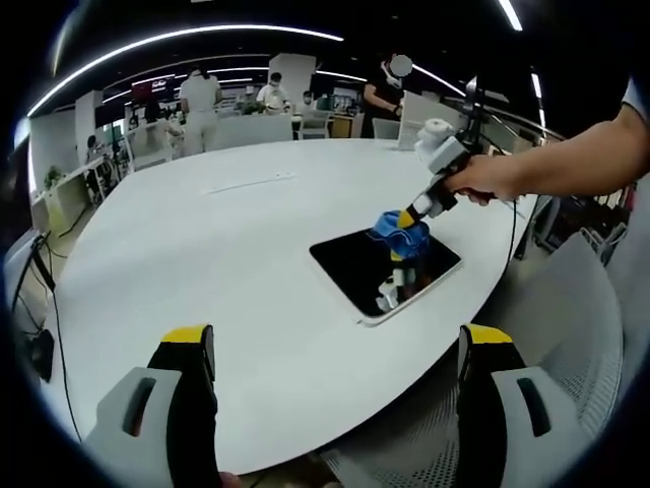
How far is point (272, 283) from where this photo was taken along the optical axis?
0.937 feet

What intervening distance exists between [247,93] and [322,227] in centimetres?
544.3

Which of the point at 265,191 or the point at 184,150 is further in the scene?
the point at 184,150

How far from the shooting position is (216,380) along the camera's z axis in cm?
16.2

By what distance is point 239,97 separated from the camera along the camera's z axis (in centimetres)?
396.5

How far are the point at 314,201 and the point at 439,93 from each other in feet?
18.846

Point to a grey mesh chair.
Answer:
(569, 336)

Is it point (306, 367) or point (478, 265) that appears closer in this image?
point (306, 367)

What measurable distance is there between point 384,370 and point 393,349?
29 millimetres

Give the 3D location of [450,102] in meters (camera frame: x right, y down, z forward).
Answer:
(3.023, -3.589, 4.098)

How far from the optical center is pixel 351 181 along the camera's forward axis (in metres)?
0.639

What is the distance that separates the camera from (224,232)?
1.236 feet

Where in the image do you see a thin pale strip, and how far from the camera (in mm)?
(242,185), 575 mm

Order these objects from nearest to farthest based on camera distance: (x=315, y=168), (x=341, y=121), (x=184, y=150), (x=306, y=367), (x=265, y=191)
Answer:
(x=306, y=367) < (x=265, y=191) < (x=315, y=168) < (x=184, y=150) < (x=341, y=121)

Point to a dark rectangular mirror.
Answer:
[384,271]

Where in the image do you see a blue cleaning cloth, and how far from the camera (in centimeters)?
(401,232), 34.7 centimeters

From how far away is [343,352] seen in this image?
21.0cm

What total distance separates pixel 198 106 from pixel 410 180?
1.992 metres

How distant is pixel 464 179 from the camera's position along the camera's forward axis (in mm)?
255

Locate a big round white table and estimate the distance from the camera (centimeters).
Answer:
[203,254], 32.0 centimeters

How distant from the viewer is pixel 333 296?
0.902 ft

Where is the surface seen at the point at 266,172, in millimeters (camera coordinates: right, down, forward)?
(-225, -231, 675)
